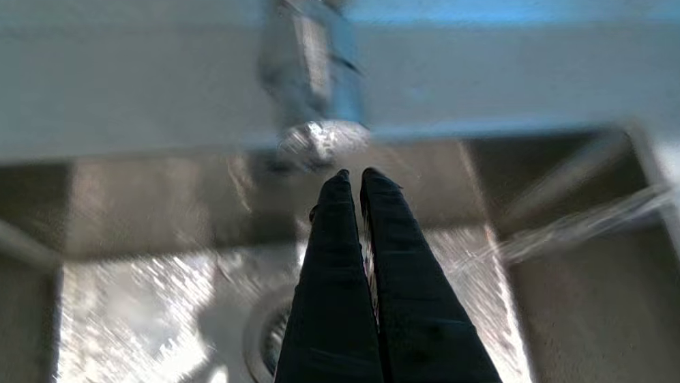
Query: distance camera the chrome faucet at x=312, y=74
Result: 216 millimeters
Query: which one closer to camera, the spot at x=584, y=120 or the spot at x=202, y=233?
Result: the spot at x=584, y=120
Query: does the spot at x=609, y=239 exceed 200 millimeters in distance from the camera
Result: yes
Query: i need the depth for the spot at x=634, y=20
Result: 347 millimeters
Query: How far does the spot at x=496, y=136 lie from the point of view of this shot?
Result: 304 millimeters
